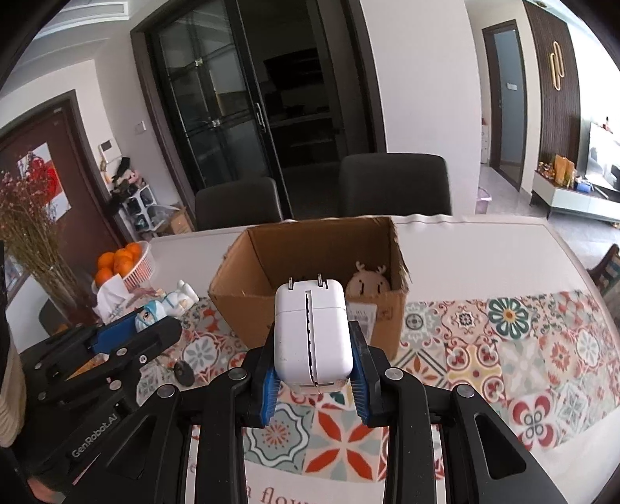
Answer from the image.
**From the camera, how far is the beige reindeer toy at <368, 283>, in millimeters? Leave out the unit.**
365

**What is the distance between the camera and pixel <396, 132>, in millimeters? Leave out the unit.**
1179

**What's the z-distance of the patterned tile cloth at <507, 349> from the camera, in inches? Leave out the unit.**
10.2

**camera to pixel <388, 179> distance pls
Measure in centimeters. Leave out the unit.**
73.7

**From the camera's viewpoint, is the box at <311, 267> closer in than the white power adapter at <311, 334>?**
no

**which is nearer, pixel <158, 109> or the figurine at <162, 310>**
figurine at <162, 310>

